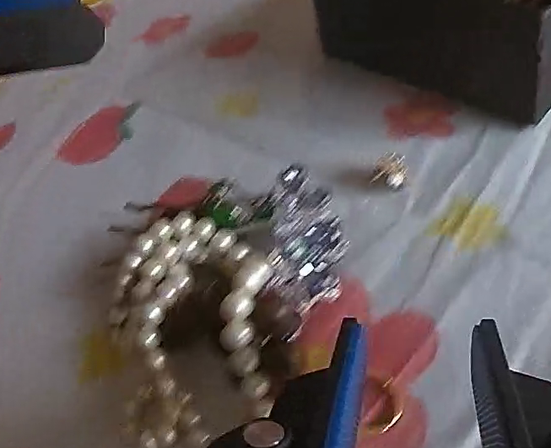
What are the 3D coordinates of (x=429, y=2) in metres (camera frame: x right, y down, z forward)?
(0.059, -0.091, 0.193)

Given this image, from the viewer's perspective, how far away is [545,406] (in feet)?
0.252

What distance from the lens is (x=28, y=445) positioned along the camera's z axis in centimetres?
16.3

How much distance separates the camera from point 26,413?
6.76 inches

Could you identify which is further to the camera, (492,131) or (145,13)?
(145,13)

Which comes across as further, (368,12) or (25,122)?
(25,122)

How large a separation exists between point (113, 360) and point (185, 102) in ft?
0.493

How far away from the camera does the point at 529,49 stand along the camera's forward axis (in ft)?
0.558

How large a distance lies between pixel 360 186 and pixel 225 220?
0.058 m

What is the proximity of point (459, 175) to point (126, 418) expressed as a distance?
150mm

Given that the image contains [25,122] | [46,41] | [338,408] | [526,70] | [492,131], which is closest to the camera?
[338,408]

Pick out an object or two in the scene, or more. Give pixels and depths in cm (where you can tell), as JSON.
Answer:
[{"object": "open black box", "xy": [422, 45], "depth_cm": 21.2}, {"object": "gold ring", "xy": [388, 412]}, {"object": "small earring", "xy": [392, 173], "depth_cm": 19.1}]

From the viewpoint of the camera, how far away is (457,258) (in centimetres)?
16.7

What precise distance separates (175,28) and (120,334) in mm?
244

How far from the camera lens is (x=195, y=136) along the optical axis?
0.829ft

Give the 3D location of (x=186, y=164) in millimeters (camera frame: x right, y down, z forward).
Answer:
(-42, -27, 239)

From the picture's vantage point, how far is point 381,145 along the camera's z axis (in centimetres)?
21.4

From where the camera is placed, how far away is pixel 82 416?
16.6 centimetres
